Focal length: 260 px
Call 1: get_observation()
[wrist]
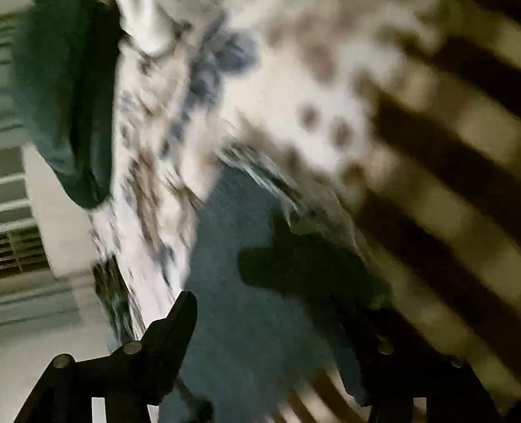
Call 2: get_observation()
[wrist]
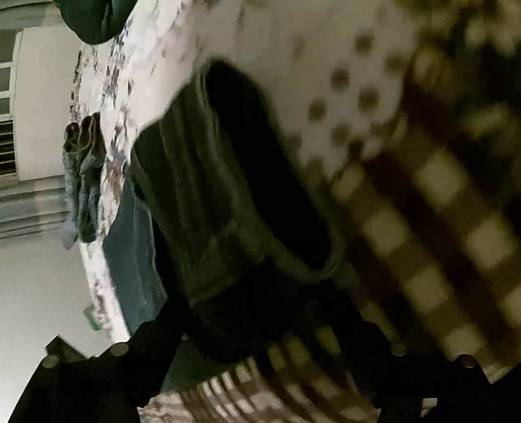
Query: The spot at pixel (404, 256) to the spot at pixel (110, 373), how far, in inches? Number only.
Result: 5.2
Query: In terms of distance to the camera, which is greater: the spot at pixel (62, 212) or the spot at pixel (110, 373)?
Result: spot at pixel (62, 212)
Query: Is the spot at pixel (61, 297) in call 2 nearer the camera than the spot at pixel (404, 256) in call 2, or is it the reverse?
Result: spot at pixel (404, 256) in call 2
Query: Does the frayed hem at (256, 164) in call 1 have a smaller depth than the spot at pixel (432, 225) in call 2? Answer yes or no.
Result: no
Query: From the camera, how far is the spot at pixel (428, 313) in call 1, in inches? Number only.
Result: 2.8
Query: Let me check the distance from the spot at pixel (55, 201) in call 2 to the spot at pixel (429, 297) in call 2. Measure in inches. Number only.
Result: 98.0
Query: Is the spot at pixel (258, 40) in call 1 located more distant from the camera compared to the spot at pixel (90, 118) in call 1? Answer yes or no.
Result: no
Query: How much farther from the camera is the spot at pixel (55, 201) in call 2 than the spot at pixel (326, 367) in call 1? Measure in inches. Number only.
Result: 62.5
